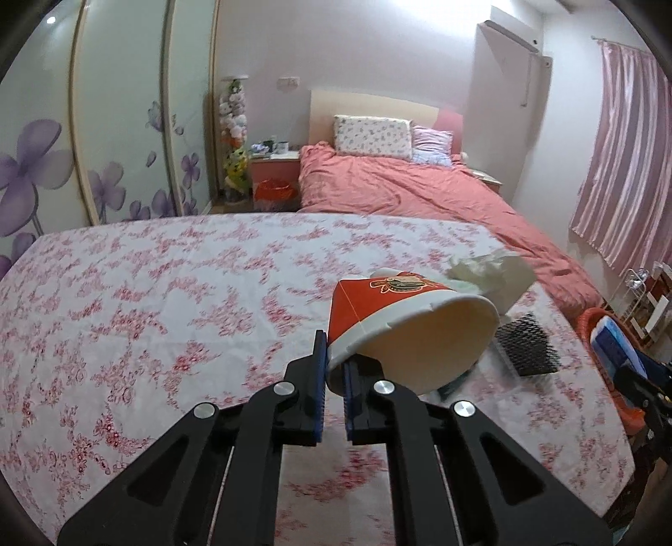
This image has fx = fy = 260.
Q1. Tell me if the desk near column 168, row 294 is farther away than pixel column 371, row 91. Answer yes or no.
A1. no

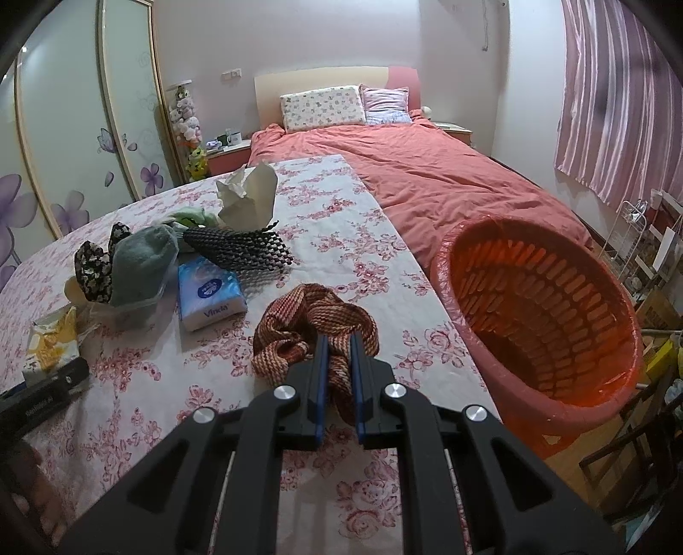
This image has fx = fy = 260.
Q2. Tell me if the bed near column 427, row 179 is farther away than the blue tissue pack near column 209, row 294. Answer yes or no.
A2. yes

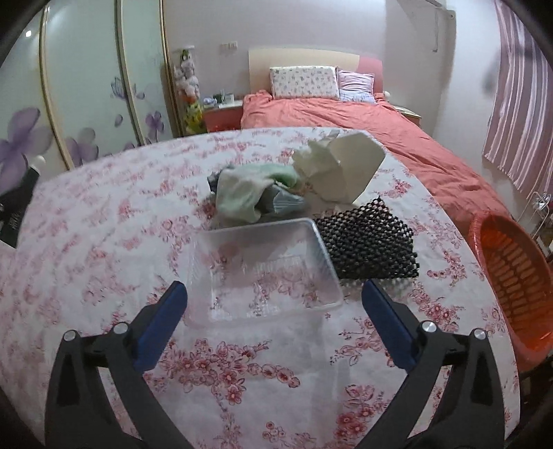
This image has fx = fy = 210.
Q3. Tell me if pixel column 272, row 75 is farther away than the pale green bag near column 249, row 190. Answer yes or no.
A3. yes

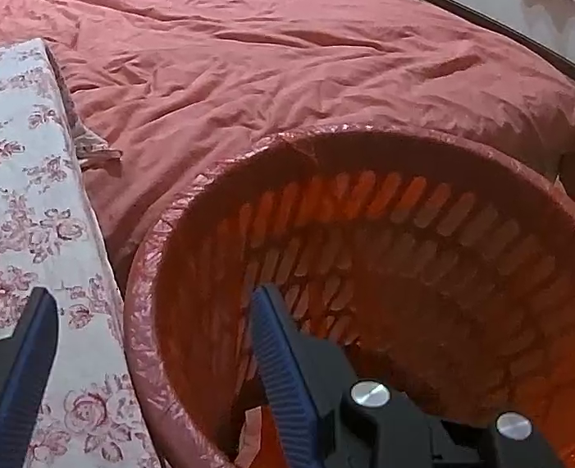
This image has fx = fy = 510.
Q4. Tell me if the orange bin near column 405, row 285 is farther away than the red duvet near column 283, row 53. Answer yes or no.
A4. no

